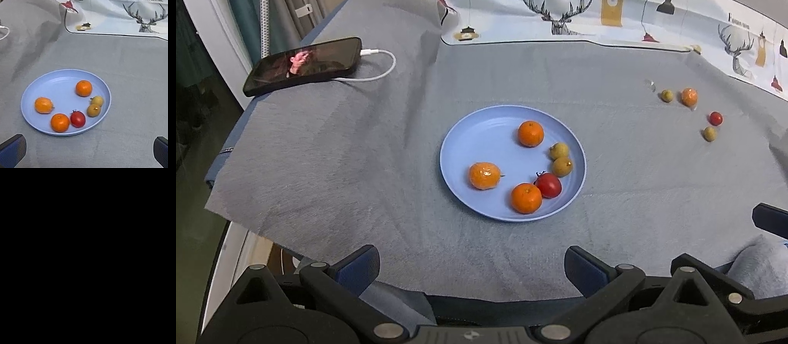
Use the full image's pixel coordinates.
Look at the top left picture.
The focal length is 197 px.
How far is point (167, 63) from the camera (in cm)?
54.4
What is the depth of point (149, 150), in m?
0.350
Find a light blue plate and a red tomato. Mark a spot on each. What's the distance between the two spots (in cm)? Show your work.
Light blue plate: at (39, 88), depth ≈ 46.9 cm
Red tomato: at (77, 119), depth ≈ 38.3 cm
Offset across the image ≈ 11.7 cm
Depth offset = 46.9 - 38.3 = 8.6 cm
Total distance = sqrt(offset across the image^2 + depth offset^2) = sqrt(11.7^2 + 8.6^2) = 14.5 cm
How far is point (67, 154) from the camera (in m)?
0.353
